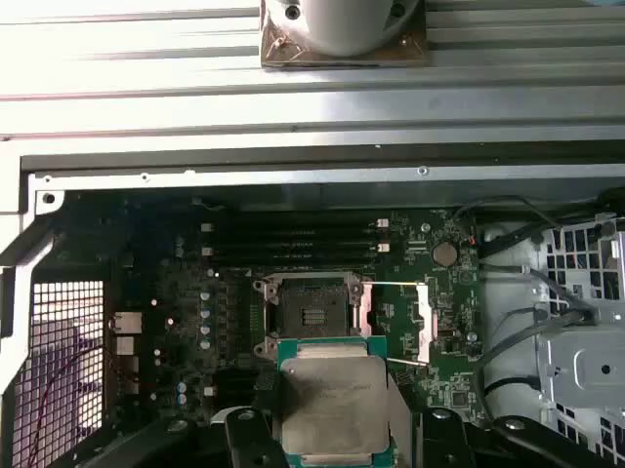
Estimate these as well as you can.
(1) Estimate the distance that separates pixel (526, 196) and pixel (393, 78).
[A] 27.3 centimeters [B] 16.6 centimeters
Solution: B
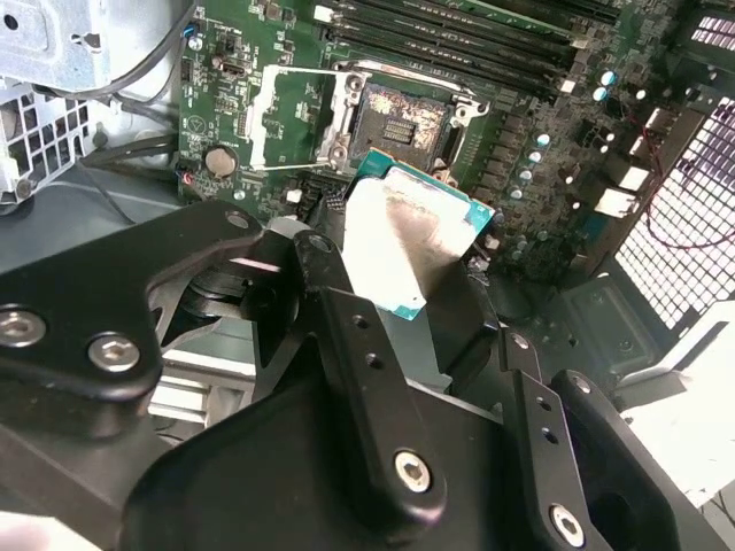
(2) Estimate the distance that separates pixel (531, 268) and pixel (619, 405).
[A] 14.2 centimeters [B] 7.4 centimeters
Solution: A
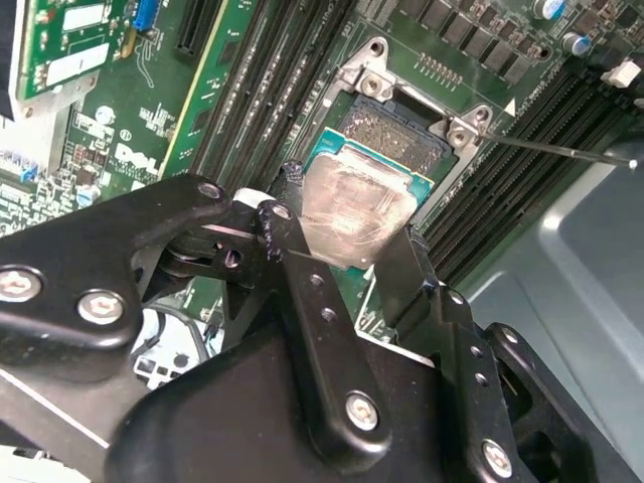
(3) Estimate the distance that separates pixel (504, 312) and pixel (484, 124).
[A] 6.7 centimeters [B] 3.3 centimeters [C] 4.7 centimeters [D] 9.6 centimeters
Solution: D
